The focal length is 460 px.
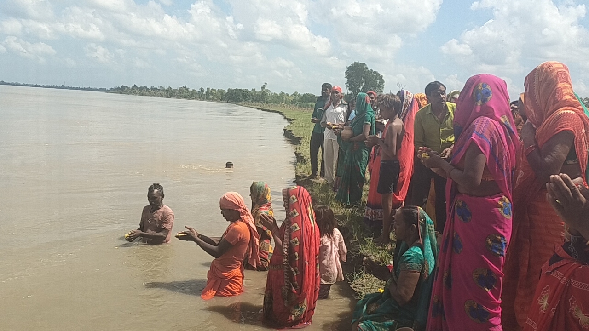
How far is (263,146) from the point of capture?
19750mm

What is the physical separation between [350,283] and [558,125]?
2738mm

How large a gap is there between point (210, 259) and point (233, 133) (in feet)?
67.5

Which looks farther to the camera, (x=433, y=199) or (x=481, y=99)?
(x=433, y=199)

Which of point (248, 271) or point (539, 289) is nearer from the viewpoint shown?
point (539, 289)

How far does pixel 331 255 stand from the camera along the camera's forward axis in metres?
4.58

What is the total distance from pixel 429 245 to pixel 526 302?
74 cm

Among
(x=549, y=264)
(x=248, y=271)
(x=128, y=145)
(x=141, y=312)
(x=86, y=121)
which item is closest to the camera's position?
(x=549, y=264)

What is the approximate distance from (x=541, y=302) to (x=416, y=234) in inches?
41.6

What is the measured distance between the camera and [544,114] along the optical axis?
3221 millimetres

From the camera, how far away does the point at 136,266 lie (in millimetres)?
5719

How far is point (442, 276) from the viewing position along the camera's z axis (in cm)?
304

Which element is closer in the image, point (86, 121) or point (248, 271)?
point (248, 271)

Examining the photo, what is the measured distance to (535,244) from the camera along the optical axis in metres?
3.15

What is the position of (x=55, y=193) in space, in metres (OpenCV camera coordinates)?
(-5.02, 0.59, 9.59)

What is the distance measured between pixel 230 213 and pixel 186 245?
222 cm

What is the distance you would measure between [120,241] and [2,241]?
165cm

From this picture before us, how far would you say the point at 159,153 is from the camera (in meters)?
16.4

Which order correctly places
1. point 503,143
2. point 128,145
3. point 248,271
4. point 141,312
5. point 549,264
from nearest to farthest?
point 549,264
point 503,143
point 141,312
point 248,271
point 128,145

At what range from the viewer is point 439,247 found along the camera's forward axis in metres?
3.37

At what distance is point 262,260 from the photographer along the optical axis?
5.57 meters

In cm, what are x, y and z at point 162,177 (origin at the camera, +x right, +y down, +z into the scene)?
(-340, 31, 1172)

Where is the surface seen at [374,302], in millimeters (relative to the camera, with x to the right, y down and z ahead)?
(653, 1113, 3711)
